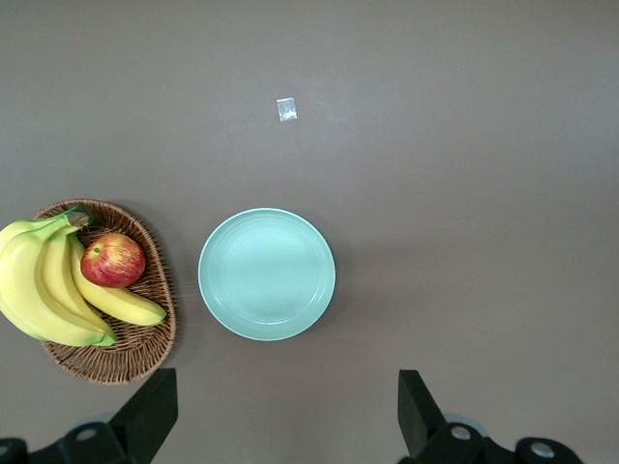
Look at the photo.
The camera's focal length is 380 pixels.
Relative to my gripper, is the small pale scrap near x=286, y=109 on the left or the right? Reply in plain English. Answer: Left!
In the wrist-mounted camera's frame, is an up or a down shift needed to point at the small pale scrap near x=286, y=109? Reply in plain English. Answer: The gripper should go up.
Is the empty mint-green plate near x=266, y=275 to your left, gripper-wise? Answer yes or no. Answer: yes
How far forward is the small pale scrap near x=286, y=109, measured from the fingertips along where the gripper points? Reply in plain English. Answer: Around 15.2 in forward.
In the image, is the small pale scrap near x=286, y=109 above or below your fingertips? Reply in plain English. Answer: In the image, the small pale scrap near x=286, y=109 is above the fingertips.
